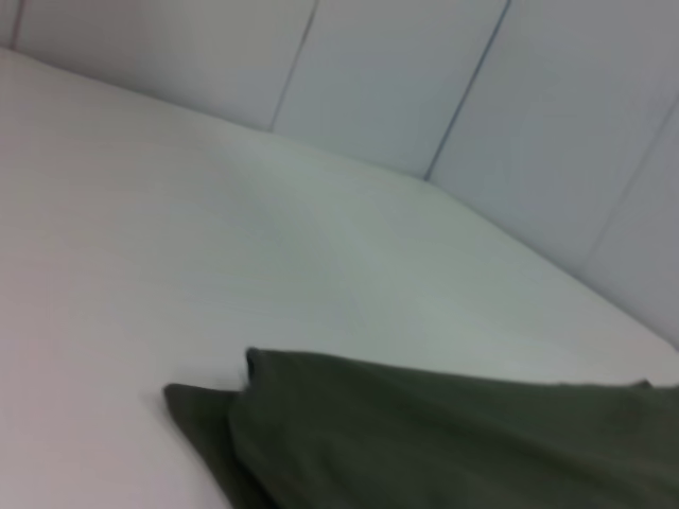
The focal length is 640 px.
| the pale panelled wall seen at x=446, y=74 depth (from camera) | 1.228 m. |
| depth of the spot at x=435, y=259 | 0.793 m. |
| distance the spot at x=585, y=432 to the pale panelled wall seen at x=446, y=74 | 0.876 m. |
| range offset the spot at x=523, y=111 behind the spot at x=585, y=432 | 0.687 m. |
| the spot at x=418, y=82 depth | 1.200 m. |
